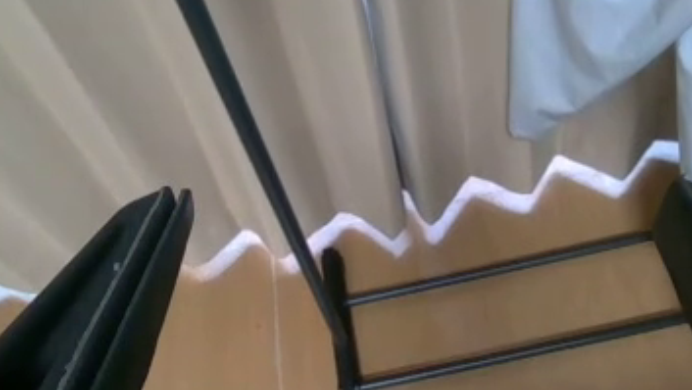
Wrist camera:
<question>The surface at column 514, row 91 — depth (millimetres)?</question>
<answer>Approx. 779 millimetres</answer>
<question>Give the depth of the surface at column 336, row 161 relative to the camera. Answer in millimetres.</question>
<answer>Approx. 997 millimetres</answer>
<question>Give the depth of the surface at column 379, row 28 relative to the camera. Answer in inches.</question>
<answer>Approx. 32.6 inches</answer>
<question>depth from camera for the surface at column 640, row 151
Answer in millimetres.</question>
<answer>Approx. 1048 millimetres</answer>
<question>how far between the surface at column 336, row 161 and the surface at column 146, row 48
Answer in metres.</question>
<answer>Approx. 0.328 metres</answer>
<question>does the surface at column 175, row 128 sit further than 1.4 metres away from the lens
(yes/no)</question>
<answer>No</answer>
